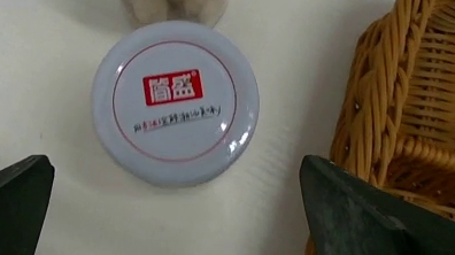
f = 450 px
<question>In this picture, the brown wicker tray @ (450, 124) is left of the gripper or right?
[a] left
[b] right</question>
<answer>[b] right</answer>
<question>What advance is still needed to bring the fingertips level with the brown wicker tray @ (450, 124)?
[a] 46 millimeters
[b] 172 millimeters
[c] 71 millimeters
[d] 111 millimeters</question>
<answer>[c] 71 millimeters</answer>
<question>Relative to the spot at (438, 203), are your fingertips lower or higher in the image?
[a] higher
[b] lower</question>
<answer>[a] higher</answer>
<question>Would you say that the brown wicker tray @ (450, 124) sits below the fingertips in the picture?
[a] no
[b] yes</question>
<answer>[a] no</answer>
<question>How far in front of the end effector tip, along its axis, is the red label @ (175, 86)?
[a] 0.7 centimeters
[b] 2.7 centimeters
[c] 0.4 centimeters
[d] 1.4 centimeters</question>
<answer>[b] 2.7 centimeters</answer>
